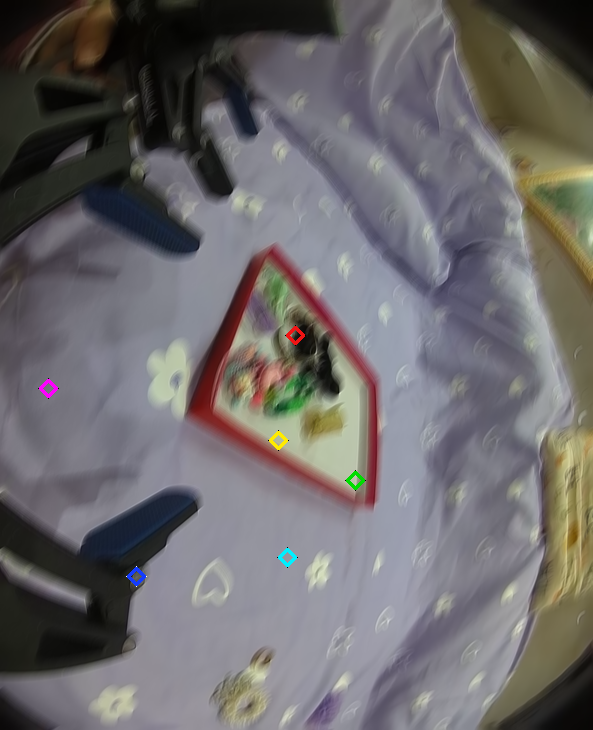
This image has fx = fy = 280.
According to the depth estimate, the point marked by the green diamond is 35.6 centimetres from the camera.
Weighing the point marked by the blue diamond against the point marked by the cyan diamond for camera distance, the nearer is the point marked by the blue diamond.
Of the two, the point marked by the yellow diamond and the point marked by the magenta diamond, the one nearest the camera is the point marked by the magenta diamond.
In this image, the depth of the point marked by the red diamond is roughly 32.5 centimetres.
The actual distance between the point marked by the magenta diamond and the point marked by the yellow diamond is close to 19.9 centimetres.
